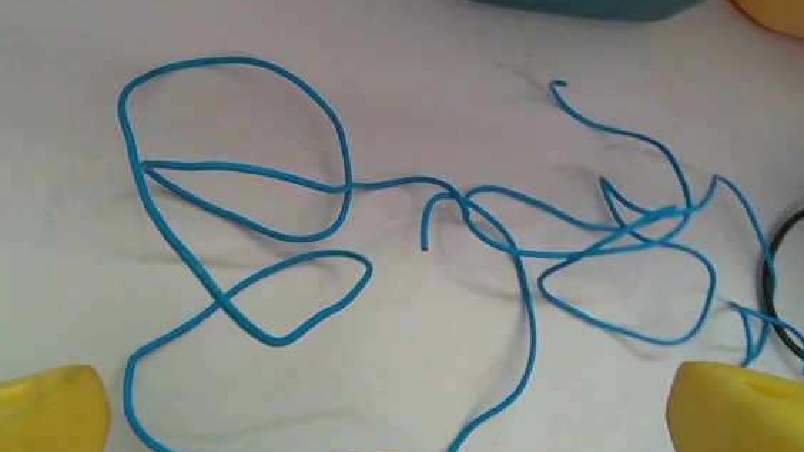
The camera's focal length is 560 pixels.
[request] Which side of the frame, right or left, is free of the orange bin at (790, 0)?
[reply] left
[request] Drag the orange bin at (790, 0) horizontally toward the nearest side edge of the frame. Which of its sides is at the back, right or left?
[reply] left
